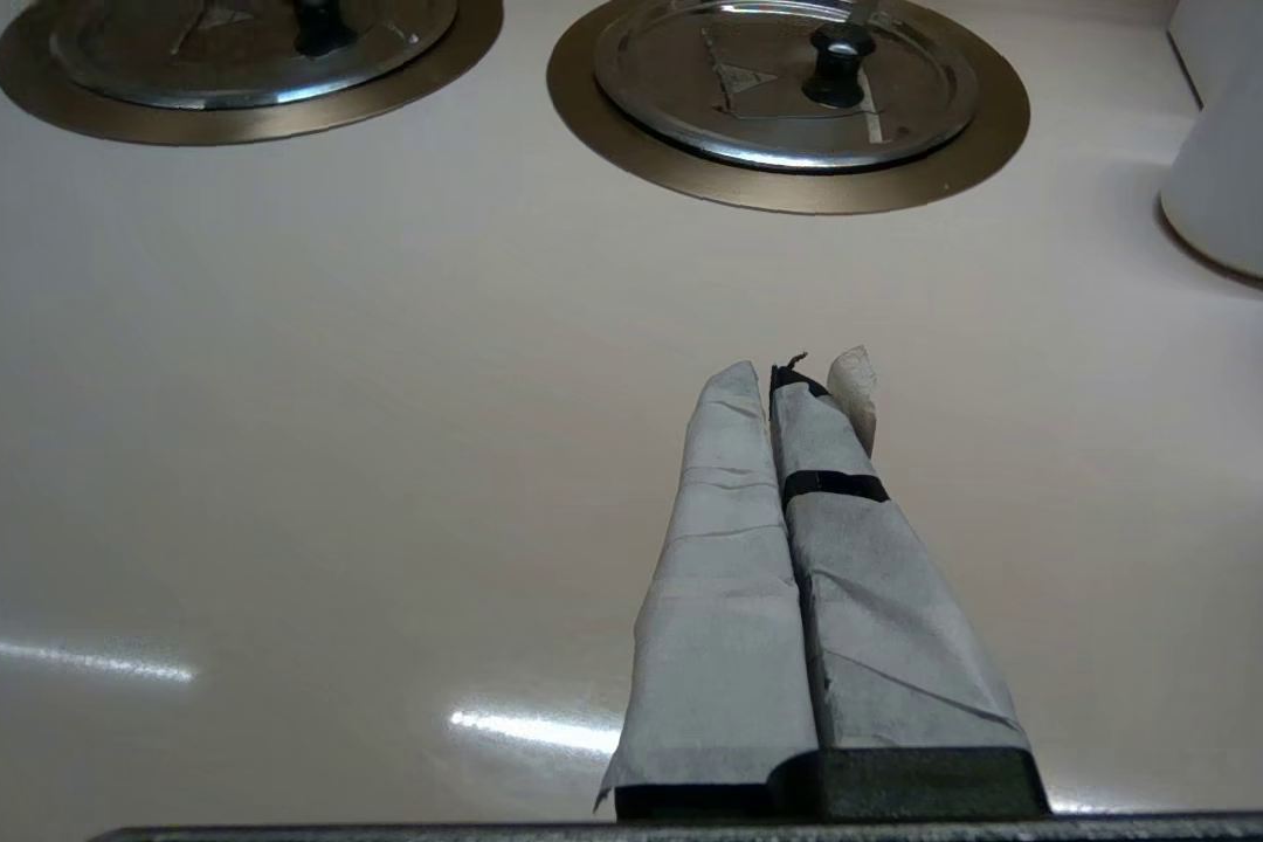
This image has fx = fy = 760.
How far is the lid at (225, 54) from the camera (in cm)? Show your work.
Actual size ~ 19.9 cm
Opposite edges: (53, 54), (419, 54)
Size in pixels = 419 - 53 = 366 px
Distance from the camera = focal length * actual size / size in pixels = 760 * 19.9 / 366 = 41.3 cm
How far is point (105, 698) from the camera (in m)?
0.214
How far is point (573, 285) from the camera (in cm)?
32.9
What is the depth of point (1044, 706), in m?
0.226
